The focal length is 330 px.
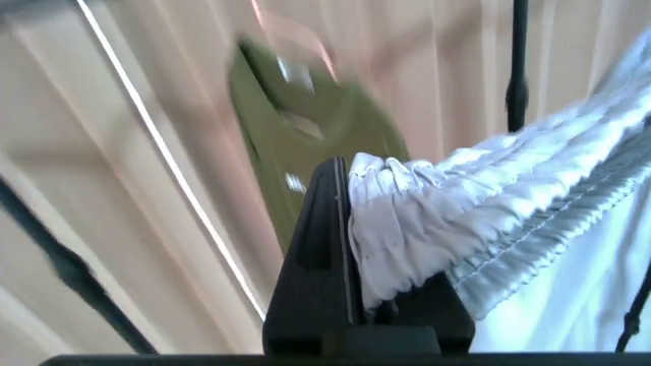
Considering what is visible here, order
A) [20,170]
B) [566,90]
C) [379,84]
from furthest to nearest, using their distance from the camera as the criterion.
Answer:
[566,90]
[379,84]
[20,170]

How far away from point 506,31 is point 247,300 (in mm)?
928

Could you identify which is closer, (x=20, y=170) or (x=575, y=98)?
(x=20, y=170)

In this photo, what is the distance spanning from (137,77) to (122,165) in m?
0.195

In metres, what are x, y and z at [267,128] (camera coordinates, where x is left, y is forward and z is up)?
(0.077, 0.487, 0.077)

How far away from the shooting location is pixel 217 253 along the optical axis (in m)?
0.776

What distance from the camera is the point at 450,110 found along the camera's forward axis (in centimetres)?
83.4

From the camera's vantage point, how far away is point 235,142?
2.363 ft

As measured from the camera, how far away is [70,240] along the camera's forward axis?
652mm

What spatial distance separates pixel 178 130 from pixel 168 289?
1.423ft

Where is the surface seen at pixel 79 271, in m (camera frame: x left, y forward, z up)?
(0.321, 0.444, -0.121)

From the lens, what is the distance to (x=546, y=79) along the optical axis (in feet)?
2.932

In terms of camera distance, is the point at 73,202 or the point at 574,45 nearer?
the point at 73,202

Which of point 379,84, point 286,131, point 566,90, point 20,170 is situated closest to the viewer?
point 286,131

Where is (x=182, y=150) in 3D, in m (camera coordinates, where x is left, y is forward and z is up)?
(0.260, 0.631, 0.058)

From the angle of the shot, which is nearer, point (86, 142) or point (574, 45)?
point (86, 142)

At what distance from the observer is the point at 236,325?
0.928 metres

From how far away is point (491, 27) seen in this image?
0.771 m

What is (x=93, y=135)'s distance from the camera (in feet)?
2.064

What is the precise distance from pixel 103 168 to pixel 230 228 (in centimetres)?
27.9

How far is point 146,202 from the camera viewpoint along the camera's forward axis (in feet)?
2.331

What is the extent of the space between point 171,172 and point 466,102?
710mm

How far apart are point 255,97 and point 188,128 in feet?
0.778
